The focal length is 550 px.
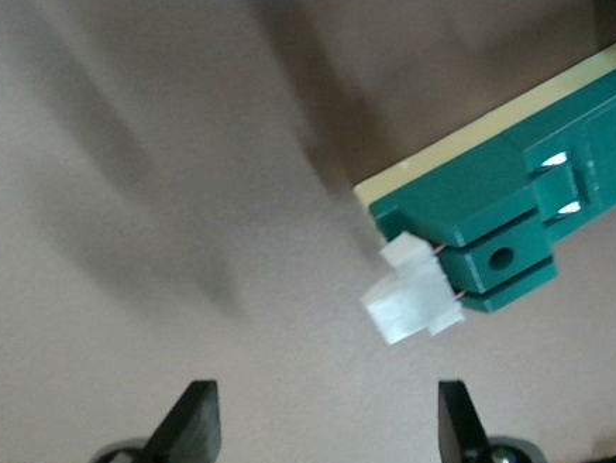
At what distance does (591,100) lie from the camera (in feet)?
0.541

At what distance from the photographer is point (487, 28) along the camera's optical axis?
0.173 metres

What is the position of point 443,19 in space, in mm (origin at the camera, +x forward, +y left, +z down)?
(169, -43, -68)

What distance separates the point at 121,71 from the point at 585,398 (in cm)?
27.8

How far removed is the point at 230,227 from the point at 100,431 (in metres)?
0.107

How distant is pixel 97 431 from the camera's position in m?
0.232

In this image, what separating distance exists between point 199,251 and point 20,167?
0.060 meters

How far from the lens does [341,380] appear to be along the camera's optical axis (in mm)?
243

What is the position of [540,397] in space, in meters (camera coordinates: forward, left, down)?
(0.279, -0.123, 0.088)

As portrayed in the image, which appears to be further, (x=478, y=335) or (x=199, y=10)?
(x=478, y=335)

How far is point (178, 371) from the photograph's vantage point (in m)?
0.224

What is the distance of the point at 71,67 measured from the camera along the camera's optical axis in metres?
0.160

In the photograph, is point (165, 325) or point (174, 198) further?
point (165, 325)

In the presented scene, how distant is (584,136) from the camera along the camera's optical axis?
16.6 centimetres

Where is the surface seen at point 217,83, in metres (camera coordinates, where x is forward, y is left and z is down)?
(0.168, 0.027, -0.045)

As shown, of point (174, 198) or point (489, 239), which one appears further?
point (174, 198)

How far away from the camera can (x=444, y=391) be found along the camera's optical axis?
145mm

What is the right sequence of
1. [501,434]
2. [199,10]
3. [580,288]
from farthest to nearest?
[501,434] → [580,288] → [199,10]

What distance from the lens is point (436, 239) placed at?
16.5 cm

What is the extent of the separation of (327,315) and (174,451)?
104mm

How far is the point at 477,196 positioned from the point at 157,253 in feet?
0.360

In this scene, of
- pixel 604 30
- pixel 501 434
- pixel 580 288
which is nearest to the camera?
pixel 604 30
